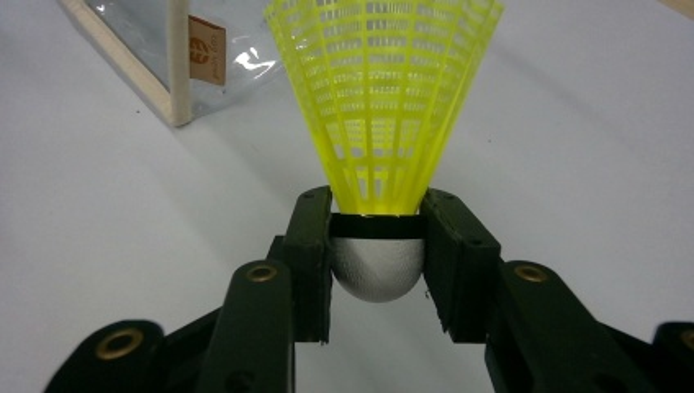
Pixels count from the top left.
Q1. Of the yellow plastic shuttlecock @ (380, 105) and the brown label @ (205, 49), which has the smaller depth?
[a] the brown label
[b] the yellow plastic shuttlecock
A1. b

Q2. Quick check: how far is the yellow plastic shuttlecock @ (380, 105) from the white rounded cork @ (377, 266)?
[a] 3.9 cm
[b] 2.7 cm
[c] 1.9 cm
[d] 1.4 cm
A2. a

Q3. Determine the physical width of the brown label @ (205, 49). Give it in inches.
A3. 0.7 in

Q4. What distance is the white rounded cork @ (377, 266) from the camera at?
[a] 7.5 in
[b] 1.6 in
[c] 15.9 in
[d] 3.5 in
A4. d

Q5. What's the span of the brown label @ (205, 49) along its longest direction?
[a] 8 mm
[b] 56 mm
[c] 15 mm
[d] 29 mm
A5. d

